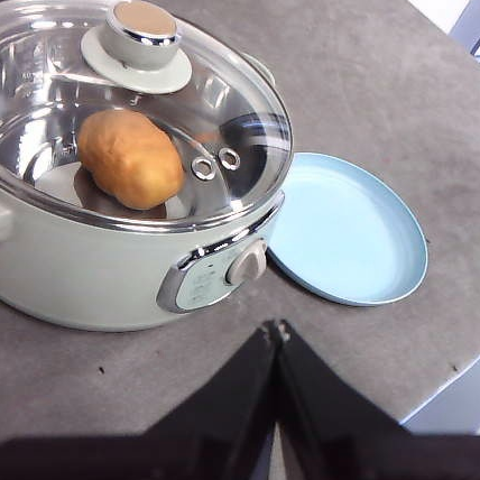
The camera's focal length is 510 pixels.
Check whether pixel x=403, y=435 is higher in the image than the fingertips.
No
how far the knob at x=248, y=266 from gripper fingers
About 224 mm
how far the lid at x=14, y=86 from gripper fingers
About 339 mm
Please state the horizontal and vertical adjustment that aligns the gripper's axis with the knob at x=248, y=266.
Left: 19 mm and down: 74 mm
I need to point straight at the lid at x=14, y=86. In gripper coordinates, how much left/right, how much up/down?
Left: 192 mm and up: 41 mm
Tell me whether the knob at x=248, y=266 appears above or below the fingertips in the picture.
Above
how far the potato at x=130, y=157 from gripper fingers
About 264 mm
